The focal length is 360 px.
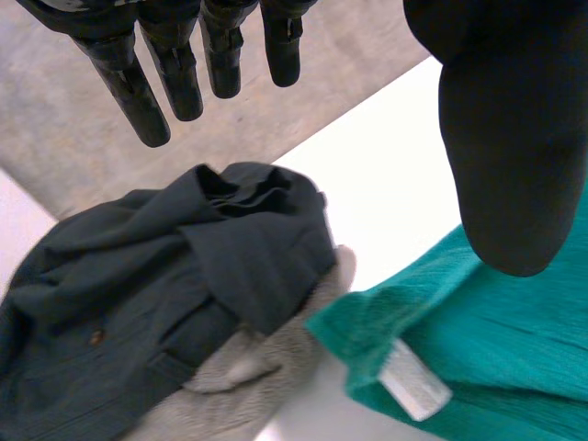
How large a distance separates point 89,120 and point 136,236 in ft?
1.28

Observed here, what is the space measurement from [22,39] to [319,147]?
465 millimetres

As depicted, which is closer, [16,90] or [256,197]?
[256,197]

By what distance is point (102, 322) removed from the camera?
30.5 cm

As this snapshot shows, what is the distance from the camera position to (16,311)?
302 mm

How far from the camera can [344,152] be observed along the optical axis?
54.3cm

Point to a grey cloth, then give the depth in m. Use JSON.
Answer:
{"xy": [265, 367], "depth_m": 0.252}

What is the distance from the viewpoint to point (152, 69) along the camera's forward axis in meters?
0.57

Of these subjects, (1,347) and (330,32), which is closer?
(1,347)

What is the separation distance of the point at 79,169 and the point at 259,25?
38.4 cm

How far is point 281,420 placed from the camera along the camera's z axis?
24.4 centimetres

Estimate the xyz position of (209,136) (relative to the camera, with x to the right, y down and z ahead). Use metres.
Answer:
(-0.151, -0.155, 0.639)

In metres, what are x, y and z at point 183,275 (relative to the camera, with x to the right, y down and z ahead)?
(-0.090, 0.042, 0.292)

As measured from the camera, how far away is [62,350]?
0.993ft

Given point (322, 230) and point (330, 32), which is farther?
point (330, 32)

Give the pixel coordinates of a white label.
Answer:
(419, 388)

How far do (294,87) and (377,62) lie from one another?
0.17 meters

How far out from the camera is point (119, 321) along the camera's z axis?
0.972ft

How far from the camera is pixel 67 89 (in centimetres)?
55.0
